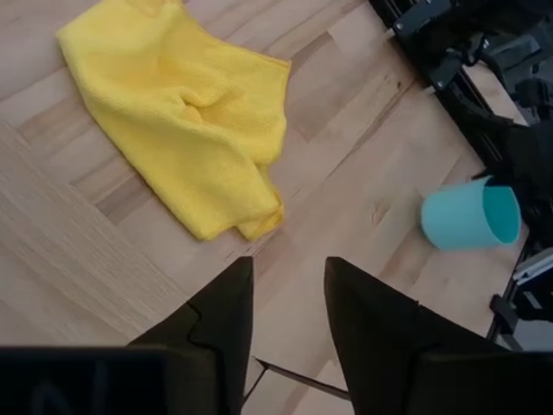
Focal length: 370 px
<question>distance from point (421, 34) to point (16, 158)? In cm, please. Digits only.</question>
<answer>55.0</answer>
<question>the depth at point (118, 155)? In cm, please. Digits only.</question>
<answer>34.0</answer>
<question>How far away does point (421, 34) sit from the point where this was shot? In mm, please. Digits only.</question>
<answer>563</answer>
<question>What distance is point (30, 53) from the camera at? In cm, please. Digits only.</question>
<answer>31.7</answer>
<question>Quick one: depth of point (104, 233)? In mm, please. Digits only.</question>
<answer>283</answer>
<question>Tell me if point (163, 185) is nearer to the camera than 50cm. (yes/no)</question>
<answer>Yes.</answer>
